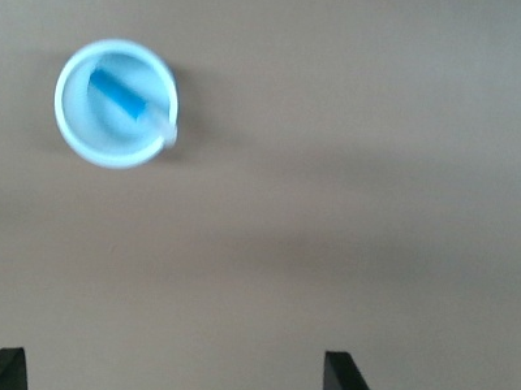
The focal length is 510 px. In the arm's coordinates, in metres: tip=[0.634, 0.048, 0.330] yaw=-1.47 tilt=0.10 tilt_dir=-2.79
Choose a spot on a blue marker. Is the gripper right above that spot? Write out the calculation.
Blue marker: at (126, 105)
Going straight down, the gripper lands at: (190, 171)
Error right in the picture ≈ -0.052 m
Error up in the picture ≈ 0.066 m
Picture right, in the arm's axes = (cos(yaw), sin(yaw)) = (cos(-1.47), sin(-1.47)) = (0.101, -0.995)
Picture up, in the arm's axes = (-sin(yaw), cos(yaw)) = (0.995, 0.101)
Move = error right · picture right + error up · picture up = -0.052 · (0.101, -0.995) + 0.066 · (0.995, 0.101) = (0.060, 0.058) m
New position = tip + move = (0.634, 0.048) + (0.060, 0.058) = (0.694, 0.106) m
Length of the move = √(0.060² + 0.058²) = 0.083 m
Lined up (within 0.02 m)? 0.083 ≥ 0.02, so no
